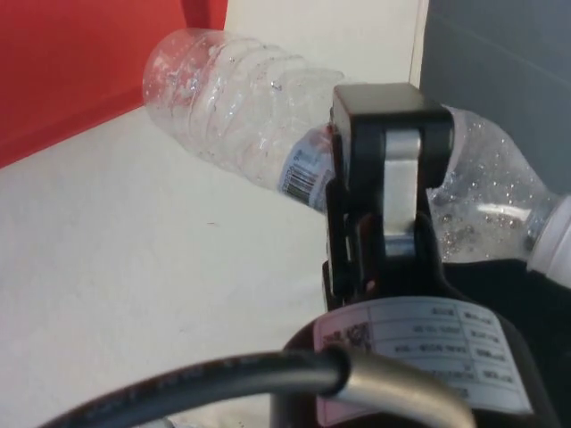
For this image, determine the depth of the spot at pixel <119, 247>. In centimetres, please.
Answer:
52.2
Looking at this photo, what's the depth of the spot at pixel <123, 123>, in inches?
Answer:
17.5
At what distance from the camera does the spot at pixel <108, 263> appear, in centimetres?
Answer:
52.6
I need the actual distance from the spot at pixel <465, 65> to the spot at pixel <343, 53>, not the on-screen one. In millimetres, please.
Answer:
977
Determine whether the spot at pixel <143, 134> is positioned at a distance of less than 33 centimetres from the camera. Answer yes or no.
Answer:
no
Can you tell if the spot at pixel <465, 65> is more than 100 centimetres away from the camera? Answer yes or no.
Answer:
yes
